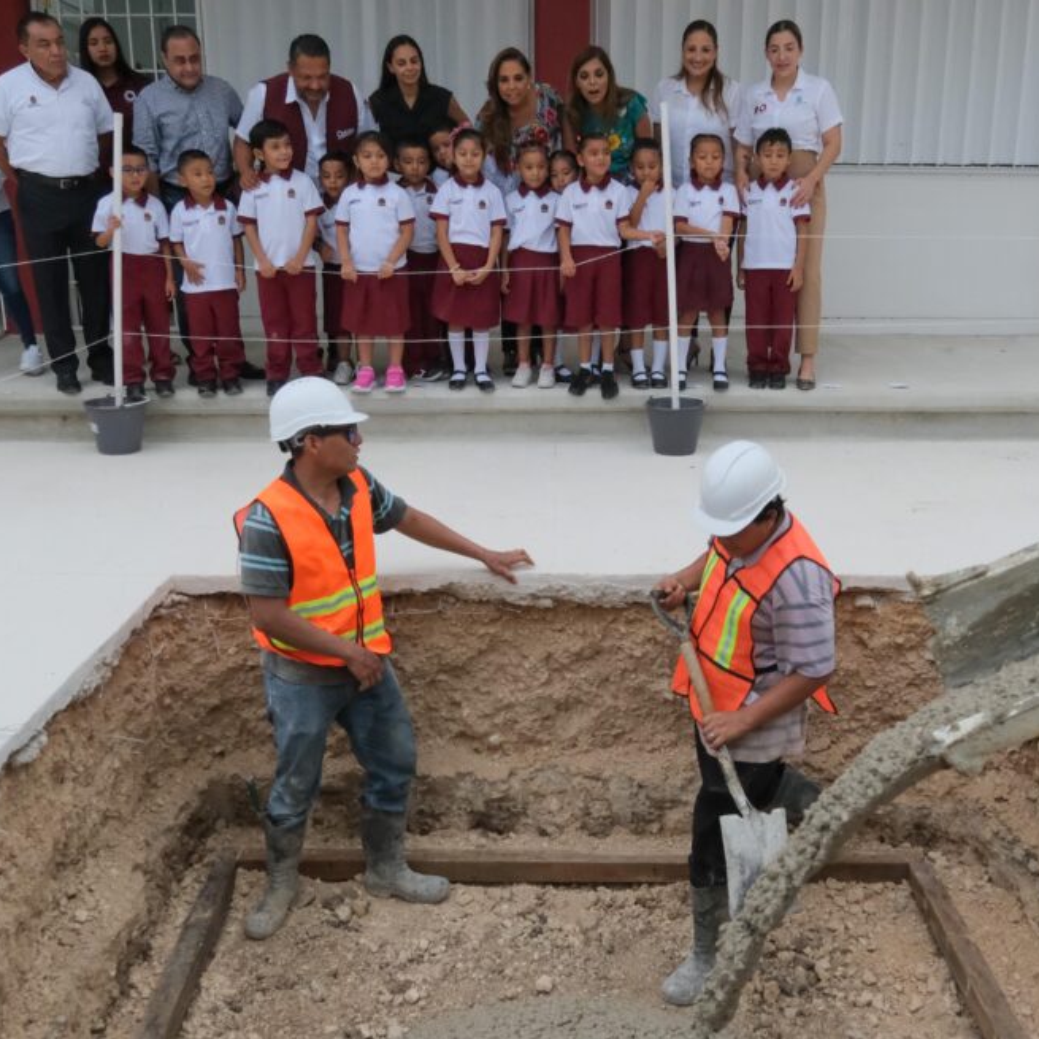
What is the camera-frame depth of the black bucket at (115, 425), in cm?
630.9
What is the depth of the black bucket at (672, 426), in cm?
640.2
